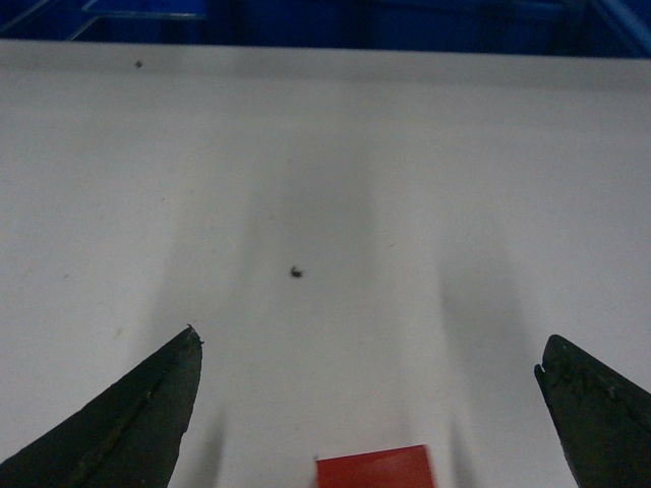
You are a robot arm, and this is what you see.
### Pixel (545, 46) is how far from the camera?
20.9 inches.

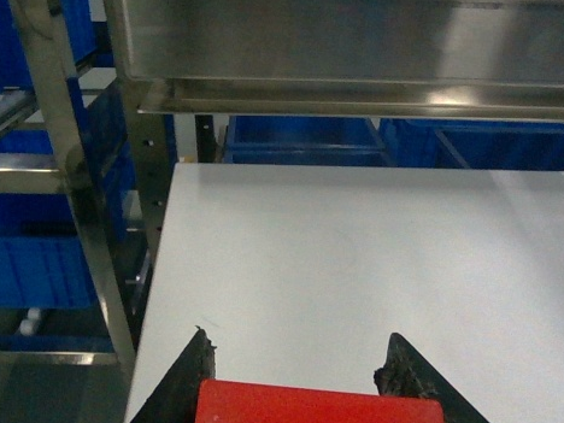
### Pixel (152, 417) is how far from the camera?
2.5 inches.

